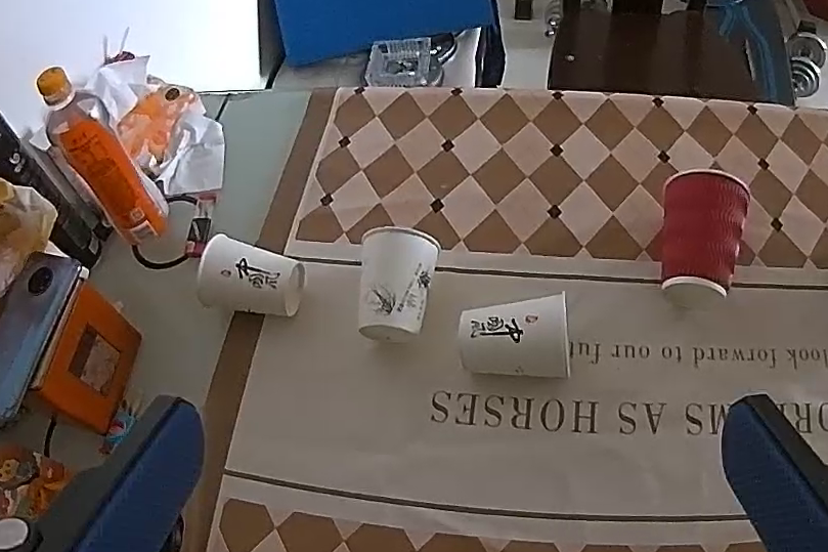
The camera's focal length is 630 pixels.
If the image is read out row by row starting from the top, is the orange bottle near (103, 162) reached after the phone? No.
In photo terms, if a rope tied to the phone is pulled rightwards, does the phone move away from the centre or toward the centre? Toward the centre.
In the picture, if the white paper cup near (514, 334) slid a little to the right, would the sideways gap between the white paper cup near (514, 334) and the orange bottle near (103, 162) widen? Yes.
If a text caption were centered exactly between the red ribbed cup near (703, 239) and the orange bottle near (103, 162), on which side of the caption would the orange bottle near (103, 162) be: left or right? Left.
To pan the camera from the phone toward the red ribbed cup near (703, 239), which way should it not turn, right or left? Left.
